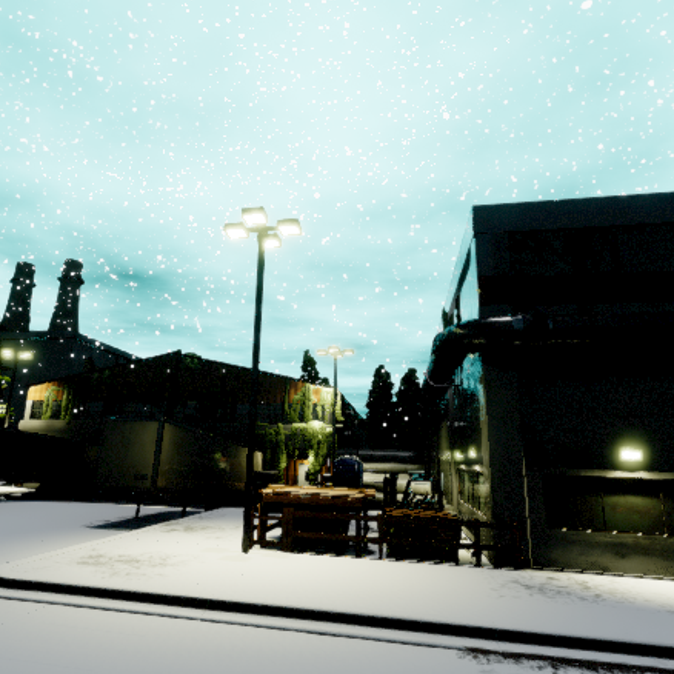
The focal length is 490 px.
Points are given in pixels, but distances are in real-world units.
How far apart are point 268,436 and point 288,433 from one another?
1.39 m

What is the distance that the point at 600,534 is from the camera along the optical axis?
564 inches

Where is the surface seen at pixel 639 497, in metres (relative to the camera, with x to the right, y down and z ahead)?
(8.25, 4.45, 14.56)

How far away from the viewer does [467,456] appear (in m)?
21.1

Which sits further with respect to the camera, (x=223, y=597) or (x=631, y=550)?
(x=631, y=550)

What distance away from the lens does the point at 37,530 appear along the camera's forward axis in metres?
16.9

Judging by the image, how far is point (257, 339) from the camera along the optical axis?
1484 centimetres

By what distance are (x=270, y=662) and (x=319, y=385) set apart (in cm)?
2683

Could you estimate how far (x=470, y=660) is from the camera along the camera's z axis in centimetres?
761

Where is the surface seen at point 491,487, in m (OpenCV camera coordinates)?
(4.33, 4.31, 14.71)

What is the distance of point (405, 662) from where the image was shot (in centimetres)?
735

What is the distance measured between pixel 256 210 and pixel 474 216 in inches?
284

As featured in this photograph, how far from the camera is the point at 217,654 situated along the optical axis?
711 centimetres

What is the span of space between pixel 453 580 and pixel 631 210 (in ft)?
40.4

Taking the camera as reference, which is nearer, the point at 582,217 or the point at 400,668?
the point at 400,668

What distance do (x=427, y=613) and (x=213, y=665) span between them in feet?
13.1

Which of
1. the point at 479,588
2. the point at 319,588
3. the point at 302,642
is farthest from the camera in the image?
the point at 479,588

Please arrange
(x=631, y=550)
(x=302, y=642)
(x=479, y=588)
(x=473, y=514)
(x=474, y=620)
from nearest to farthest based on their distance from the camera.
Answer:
(x=302, y=642), (x=474, y=620), (x=479, y=588), (x=631, y=550), (x=473, y=514)

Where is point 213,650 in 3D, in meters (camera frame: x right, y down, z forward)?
(-1.91, 4.71, 7.26)

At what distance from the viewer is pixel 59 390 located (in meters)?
36.0

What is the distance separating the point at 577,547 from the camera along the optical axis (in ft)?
46.9

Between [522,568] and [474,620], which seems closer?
[474,620]

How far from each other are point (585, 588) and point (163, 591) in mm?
9153
